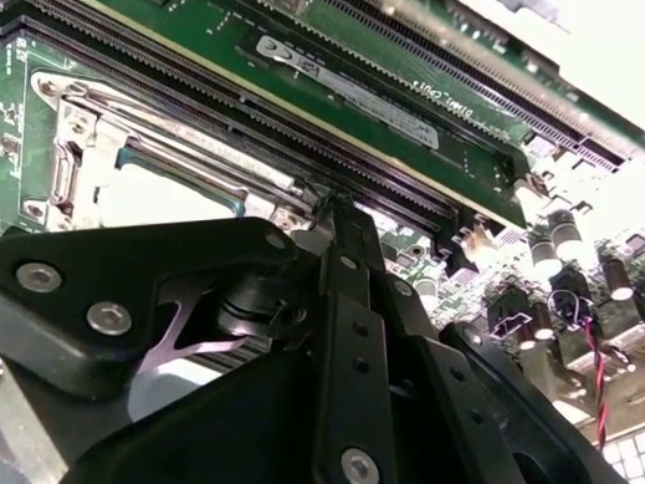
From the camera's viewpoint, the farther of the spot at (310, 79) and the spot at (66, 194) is the spot at (66, 194).
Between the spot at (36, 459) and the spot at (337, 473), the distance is 43mm.
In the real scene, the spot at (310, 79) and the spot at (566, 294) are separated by 111mm, point to point.
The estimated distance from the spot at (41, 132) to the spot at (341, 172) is 98mm.
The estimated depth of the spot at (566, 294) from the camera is 162mm.
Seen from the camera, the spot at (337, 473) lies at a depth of 61mm.
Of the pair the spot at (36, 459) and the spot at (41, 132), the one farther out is the spot at (41, 132).
